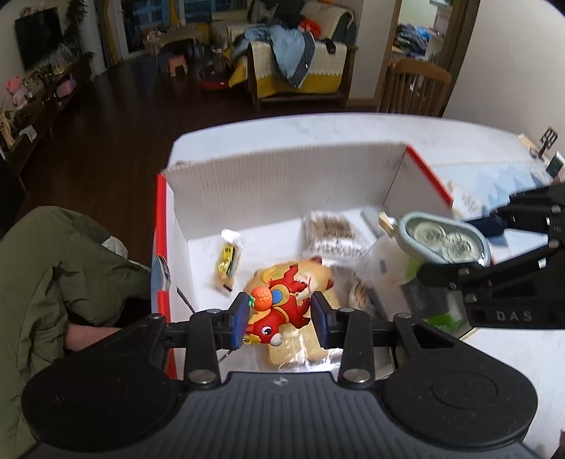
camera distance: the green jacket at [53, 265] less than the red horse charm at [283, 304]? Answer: No.
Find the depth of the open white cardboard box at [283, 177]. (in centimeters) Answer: 27.5 cm.
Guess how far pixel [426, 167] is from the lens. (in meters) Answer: 0.254 m.
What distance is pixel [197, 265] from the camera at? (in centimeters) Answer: 29.1 cm.
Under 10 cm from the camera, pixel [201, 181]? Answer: No.
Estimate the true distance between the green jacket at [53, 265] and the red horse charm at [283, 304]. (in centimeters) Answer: 41.7 cm.
